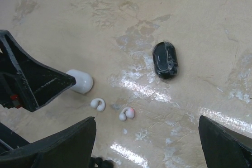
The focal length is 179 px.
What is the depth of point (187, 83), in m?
0.290
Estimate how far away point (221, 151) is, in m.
0.102
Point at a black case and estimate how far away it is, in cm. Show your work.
Position in the image: (165, 59)
Edge pixels: (162, 42), (168, 79)
Apparent size = √((168 − 162)² + (79 − 42)²) = 37 px
Physical size ≈ 6.4 cm
Depth = focal length × physical size / apparent size = 179 × 6.4 / 37 = 31.0 cm
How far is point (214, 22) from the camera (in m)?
0.300
